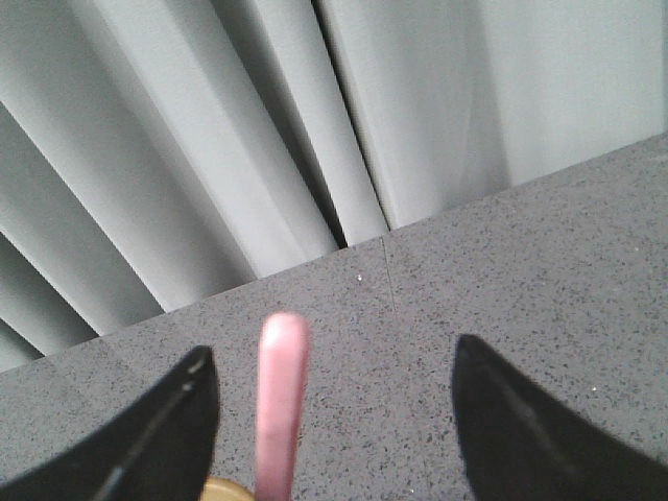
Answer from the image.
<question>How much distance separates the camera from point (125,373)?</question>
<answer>Around 457 mm.</answer>
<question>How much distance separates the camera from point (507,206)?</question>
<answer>Around 428 mm.</answer>
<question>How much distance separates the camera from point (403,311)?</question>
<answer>Around 379 mm.</answer>
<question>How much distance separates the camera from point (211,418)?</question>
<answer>Around 98 mm.</answer>
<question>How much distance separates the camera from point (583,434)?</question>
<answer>Around 73 mm.</answer>
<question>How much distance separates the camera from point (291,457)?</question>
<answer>Around 86 mm.</answer>
